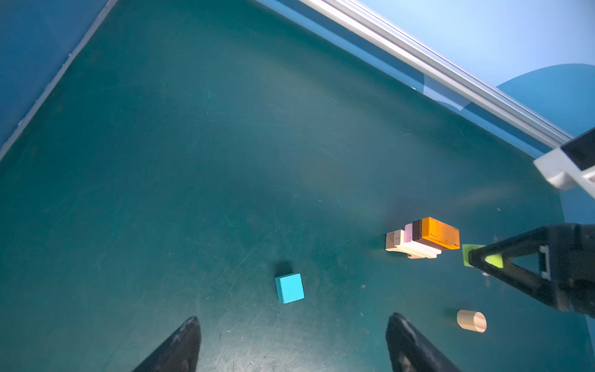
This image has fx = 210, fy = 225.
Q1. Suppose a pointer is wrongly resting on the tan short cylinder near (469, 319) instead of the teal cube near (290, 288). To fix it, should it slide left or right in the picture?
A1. Left

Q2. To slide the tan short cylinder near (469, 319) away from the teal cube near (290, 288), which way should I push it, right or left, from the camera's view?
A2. Right

